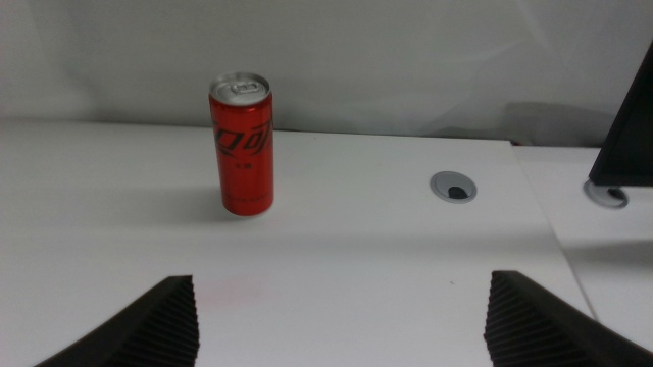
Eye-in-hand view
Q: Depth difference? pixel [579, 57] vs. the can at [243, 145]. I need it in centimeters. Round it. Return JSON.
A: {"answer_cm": 20}
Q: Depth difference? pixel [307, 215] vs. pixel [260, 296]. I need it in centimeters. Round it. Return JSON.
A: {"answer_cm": 8}
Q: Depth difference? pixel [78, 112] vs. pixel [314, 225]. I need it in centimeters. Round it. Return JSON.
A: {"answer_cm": 12}
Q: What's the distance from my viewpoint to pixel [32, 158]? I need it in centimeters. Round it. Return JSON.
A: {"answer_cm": 55}
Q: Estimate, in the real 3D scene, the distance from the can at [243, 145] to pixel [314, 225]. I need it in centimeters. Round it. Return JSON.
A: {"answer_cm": 13}
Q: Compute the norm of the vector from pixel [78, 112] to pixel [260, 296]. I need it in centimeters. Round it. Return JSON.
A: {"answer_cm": 38}
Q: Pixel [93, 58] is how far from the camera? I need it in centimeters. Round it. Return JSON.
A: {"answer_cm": 56}
